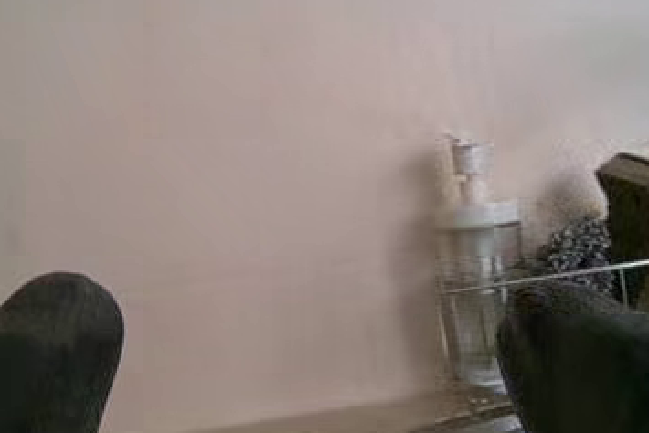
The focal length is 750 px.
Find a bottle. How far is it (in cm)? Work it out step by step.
Position in the image: (476, 231)
Edge pixels: (478, 145), (478, 384)
Size in pixels = 384 - 145 = 239 px
Actual size ~ 15.6 cm
Depth = focal length * actual size / size in pixels = 750 * 15.6 / 239 = 49.0 cm
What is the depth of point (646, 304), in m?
0.47
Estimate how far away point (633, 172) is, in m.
0.46
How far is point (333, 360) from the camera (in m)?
0.55
